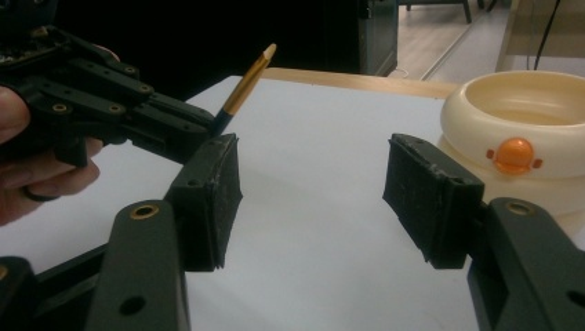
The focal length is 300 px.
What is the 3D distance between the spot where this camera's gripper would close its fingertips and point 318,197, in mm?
183

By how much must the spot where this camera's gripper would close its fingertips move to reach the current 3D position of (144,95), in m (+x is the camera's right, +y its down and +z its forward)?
(-0.096, -0.048, 0.064)

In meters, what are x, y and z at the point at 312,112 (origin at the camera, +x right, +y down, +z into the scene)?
(0.030, -0.076, 0.435)

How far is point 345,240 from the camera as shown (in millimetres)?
247

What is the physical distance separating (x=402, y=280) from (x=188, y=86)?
4.137 ft

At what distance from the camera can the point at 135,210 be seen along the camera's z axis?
7.2 centimetres

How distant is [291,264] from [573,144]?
192 mm

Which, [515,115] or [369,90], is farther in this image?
[369,90]

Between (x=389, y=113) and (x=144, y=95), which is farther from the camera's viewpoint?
(x=389, y=113)

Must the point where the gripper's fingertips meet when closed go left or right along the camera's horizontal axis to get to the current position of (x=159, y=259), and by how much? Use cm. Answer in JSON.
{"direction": "left", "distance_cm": 3.4}

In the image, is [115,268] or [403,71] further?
[403,71]

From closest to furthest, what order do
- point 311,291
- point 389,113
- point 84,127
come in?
point 84,127
point 311,291
point 389,113

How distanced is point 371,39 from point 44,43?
175.2cm

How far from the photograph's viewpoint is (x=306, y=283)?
223 mm

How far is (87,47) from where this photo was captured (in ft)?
0.596

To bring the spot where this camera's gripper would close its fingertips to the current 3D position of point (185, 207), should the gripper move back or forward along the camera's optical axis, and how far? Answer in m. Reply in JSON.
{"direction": "back", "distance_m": 0.037}

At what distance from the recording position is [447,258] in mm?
83

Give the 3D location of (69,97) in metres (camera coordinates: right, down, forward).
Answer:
(-0.109, -0.033, 0.146)

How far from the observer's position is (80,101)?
0.146 metres

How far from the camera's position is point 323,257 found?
238 mm

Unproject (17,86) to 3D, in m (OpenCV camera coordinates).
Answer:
(-0.128, -0.037, 0.139)

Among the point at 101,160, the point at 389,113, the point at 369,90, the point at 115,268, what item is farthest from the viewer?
the point at 369,90

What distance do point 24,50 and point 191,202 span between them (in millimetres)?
158

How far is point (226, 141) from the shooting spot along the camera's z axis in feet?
0.335

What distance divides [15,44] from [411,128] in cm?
35.2

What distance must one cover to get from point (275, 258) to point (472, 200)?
191mm

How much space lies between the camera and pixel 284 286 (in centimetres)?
22.4
